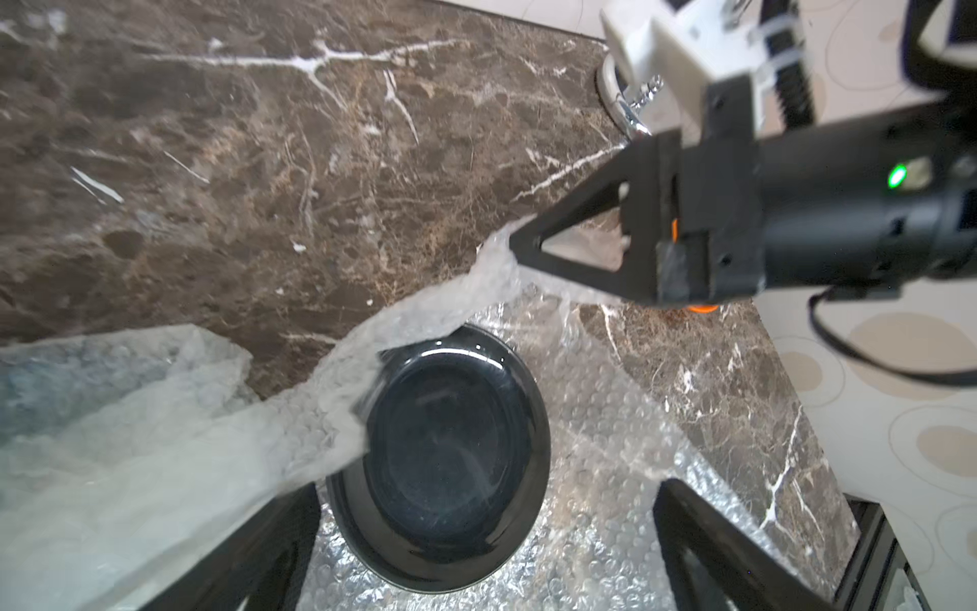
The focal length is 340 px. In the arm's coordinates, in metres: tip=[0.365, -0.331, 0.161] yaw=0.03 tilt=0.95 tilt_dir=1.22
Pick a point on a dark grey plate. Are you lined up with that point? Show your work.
Dark grey plate: at (449, 461)
Spot straight below the gripper: (383, 477)
Error right in the picture ~ 0.042 m
Error up in the picture ~ 0.008 m
Picture right, in the arm's axes = (cos(yaw), sin(yaw)) = (cos(0.03), sin(0.03)) = (1.000, 0.030)
Picture up, in the arm's axes = (-sin(yaw), cos(yaw)) = (-0.030, 1.000)
Move = error right * picture right + error up * picture up = 0.042 * (1.000, 0.030) + 0.008 * (-0.030, 1.000) = (0.042, 0.009) m
Goal = tip + move = (0.365, -0.331) + (0.042, 0.009) = (0.407, -0.322) m
Distance to move = sqrt(0.042**2 + 0.009**2) = 0.043 m
Lined up (within 0.02 m)? 0.043 >= 0.02, so no
